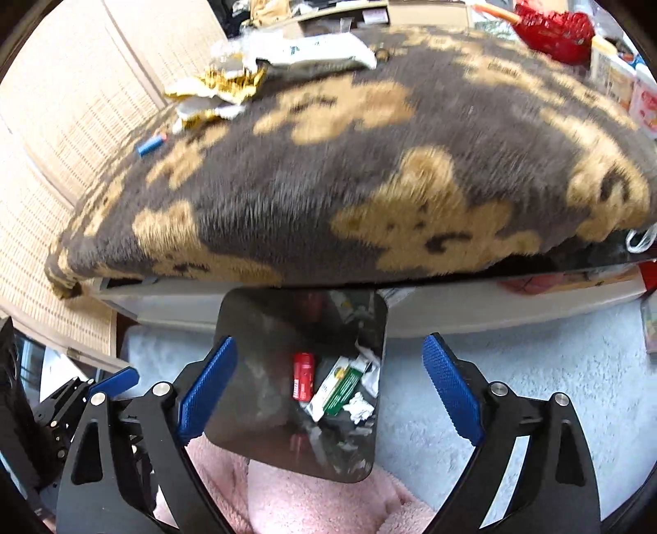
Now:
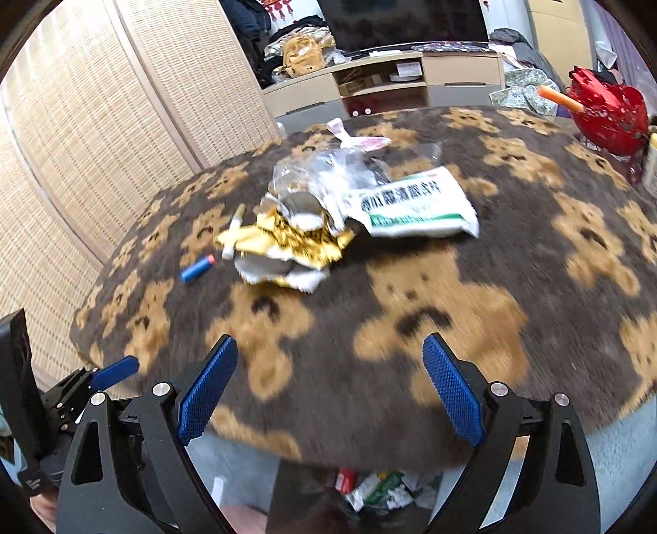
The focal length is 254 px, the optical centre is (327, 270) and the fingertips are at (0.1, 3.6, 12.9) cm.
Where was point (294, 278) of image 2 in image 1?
[218, 110]
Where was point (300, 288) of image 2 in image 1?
[222, 116]
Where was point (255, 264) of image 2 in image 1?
[190, 106]
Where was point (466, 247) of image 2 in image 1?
[362, 73]
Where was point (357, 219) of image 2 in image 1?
[264, 57]
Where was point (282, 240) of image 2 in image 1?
[211, 84]
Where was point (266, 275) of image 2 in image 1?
[197, 111]
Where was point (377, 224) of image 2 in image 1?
[280, 60]
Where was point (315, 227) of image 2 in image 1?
[238, 75]
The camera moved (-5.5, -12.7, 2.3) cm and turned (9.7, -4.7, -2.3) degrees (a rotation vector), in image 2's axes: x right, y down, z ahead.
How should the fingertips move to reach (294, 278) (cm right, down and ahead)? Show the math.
Match in image 1: (218, 110)
Lens distortion: too large to triangulate
Depth by eye ≈ 19.7 cm
Right of the camera = (x - centre x) · depth / focal length = (294 - 327) · 19.7 / 254 = -2.6 cm
Down from the camera = (y - centre y) · depth / focal length = (278 - 270) · 19.7 / 254 = 0.6 cm
From the fingertips = (right, down, depth) - fingertips = (-2.6, 0.6, 19.7) - (0.1, 3.6, 12.9) = (-2.7, -3.0, 6.8) cm
Between the fingers? no
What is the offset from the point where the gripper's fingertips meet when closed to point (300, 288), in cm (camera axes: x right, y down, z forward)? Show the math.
Match in image 1: (222, 116)
Lens distortion: too large to triangulate
Depth by eye ≈ 19.6 cm
Right of the camera = (x - centre x) · depth / focal length = (300 - 327) · 19.6 / 254 = -2.1 cm
Down from the camera = (y - centre y) · depth / focal length = (288 - 270) · 19.6 / 254 = 1.4 cm
From the fingertips = (right, down, depth) - fingertips = (-2.1, 1.4, 19.6) - (0.1, 3.6, 12.9) = (-2.2, -2.2, 6.7) cm
Between the fingers? no
